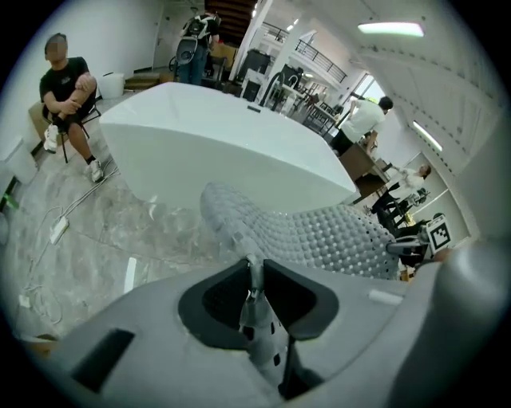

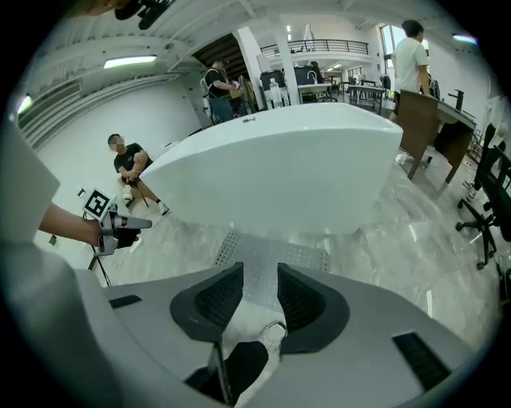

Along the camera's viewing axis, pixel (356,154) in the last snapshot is 28.9 cm out.
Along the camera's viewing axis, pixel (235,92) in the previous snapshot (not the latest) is 224.3 cm out.
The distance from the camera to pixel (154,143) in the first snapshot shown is 35.8 cm.
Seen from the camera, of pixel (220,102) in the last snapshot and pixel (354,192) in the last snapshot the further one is pixel (220,102) in the last snapshot.
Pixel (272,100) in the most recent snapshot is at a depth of 201.4 cm.
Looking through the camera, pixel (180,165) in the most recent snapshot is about 50.0 cm away.
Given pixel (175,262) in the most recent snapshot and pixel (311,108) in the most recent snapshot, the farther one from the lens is pixel (175,262) in the most recent snapshot.
